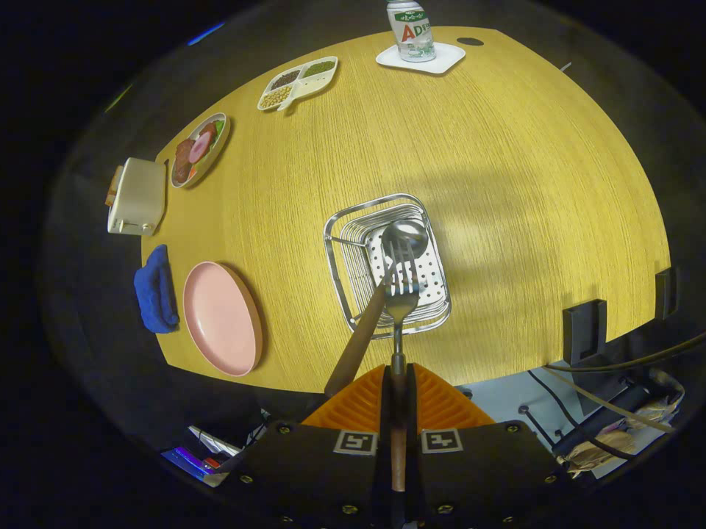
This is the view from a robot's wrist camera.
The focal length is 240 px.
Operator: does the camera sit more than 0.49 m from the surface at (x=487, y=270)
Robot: no
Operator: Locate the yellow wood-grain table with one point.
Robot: (x=514, y=184)
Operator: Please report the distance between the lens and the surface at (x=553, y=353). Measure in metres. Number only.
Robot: 0.176
